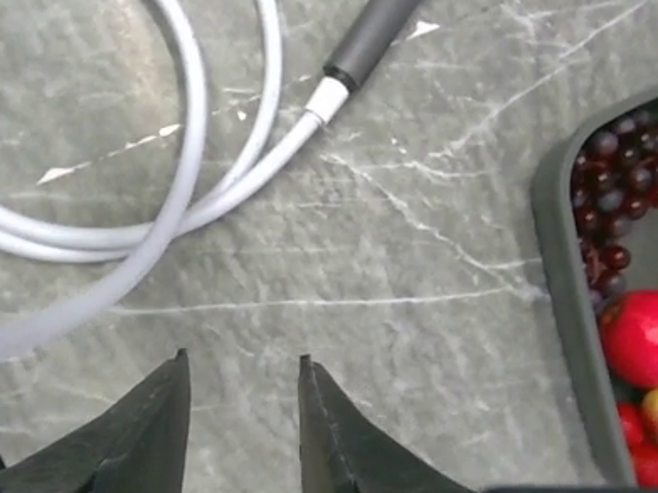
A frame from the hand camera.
Out of the spot at (243, 392) and the spot at (527, 56), closest to the camera is the spot at (243, 392).
Given the spot at (42, 22) and the spot at (381, 147), the farther one from the lens is the spot at (381, 147).
The spot at (574, 307) appears at a camera distance of 20.9 inches.
The depth of the spot at (382, 339) is 20.9 inches.
The straight-line distance between the spot at (527, 56) and the spot at (42, 22) is 14.8 inches.
Judging by eye, the spot at (219, 308) is 19.1 inches from the camera.
